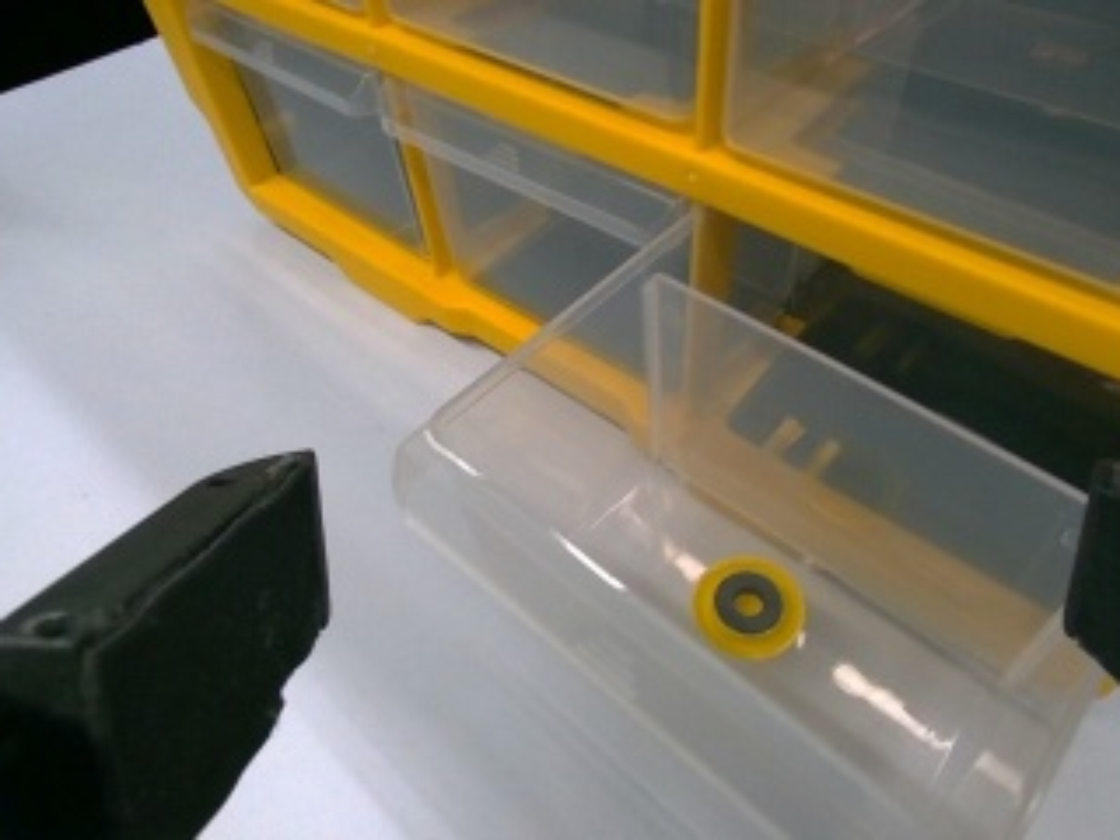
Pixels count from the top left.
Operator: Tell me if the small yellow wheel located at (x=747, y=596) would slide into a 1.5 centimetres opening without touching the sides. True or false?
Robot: false
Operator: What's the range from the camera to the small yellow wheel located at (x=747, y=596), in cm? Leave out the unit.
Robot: 20.5
